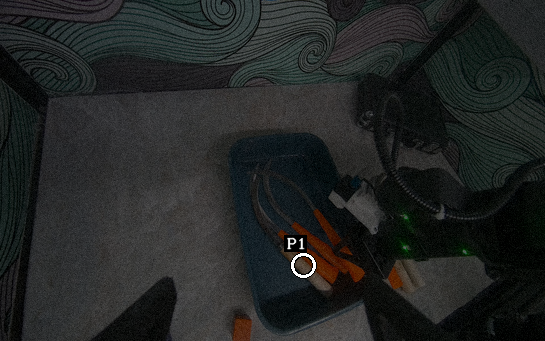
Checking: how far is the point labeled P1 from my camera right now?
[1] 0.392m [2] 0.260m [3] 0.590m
1
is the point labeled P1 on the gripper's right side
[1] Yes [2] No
1
